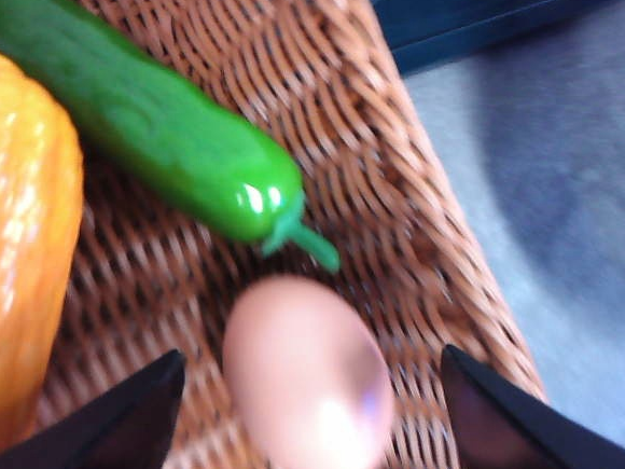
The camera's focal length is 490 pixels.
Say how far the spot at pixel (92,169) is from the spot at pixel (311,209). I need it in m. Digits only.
0.066
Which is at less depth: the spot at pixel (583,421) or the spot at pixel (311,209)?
spot at pixel (311,209)
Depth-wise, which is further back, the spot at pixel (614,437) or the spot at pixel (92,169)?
spot at pixel (614,437)
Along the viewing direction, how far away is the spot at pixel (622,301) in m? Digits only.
0.239
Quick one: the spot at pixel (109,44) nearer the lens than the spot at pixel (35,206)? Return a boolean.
False
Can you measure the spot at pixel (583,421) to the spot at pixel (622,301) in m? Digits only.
0.062
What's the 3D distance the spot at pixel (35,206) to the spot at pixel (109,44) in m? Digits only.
0.049
